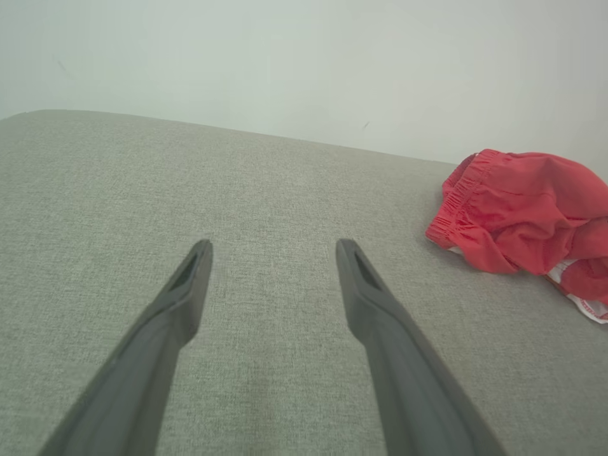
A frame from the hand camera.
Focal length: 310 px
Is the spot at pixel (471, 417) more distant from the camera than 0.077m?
nope
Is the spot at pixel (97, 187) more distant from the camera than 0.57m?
nope
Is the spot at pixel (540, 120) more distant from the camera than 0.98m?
nope
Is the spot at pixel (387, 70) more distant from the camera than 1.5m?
nope
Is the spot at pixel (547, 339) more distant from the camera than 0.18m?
yep
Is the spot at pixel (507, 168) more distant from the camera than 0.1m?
yep
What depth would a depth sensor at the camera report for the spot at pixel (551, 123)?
Roughly 0.712m from the viewpoint.
